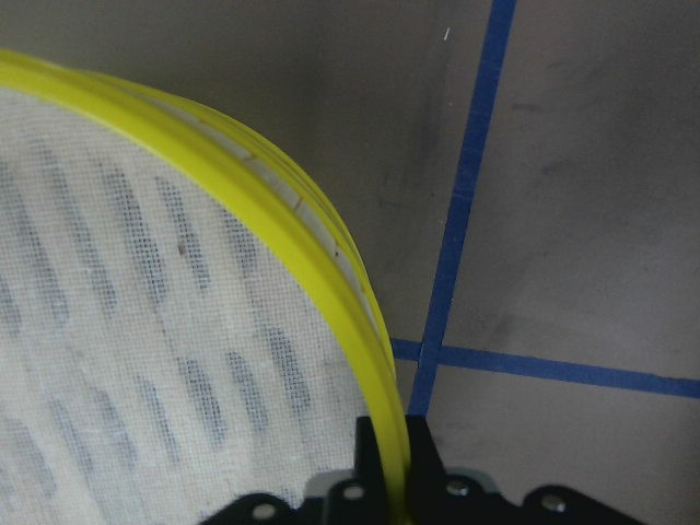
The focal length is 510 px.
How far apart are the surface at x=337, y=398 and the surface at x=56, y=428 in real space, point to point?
Straight-line distance, the surface at x=337, y=398 to the surface at x=56, y=428: 9.0 cm.
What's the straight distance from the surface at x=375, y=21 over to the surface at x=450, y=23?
distance from the surface at x=375, y=21 to the surface at x=450, y=23 is roughly 3.2 cm
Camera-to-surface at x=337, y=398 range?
Measured from the camera, the surface at x=337, y=398 is 15.4 cm away.
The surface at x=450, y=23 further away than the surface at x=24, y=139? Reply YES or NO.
YES.
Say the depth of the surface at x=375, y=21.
Seen from the camera, the surface at x=375, y=21 lies at a depth of 21.3 cm.
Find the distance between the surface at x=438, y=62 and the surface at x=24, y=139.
Going straight from the surface at x=438, y=62 to the surface at x=24, y=139 covers 15.9 cm.
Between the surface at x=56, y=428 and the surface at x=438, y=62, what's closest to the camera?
Of the surface at x=56, y=428 and the surface at x=438, y=62, the shallower in depth is the surface at x=56, y=428.
